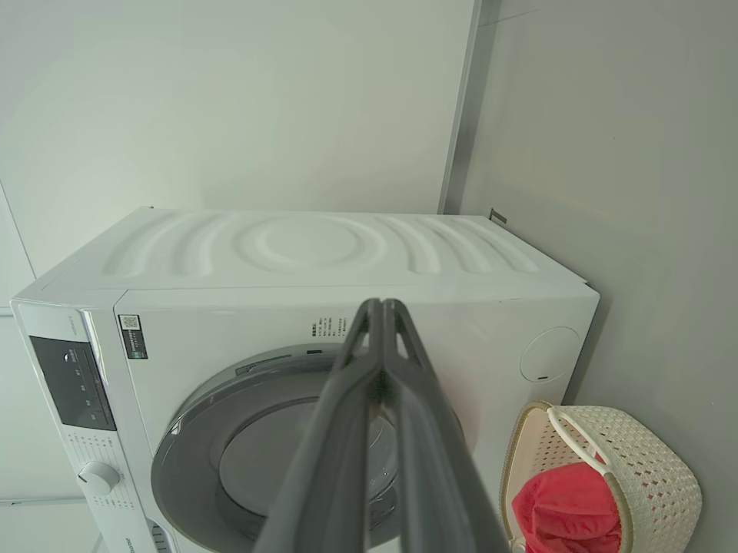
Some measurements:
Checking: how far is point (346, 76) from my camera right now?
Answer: ~615 millimetres
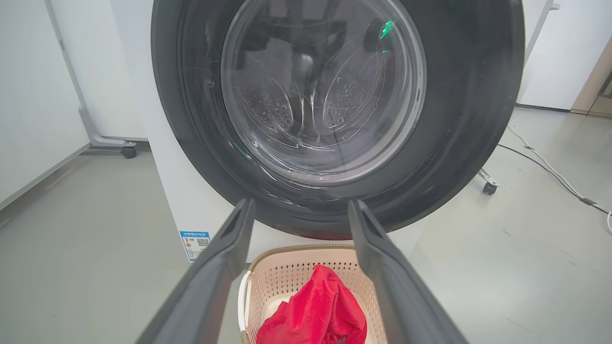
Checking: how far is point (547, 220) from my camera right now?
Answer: ~864 millimetres
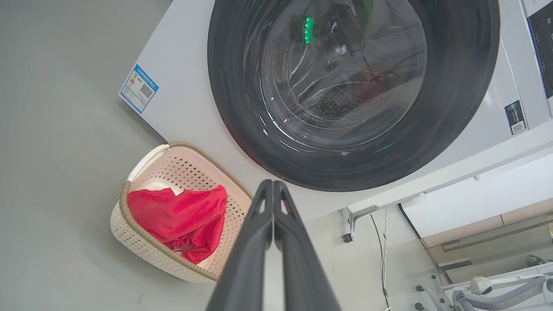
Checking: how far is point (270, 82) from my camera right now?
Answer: ~438 millimetres
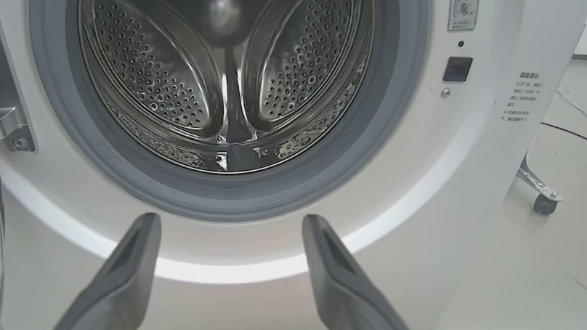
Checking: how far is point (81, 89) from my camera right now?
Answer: ~280 millimetres
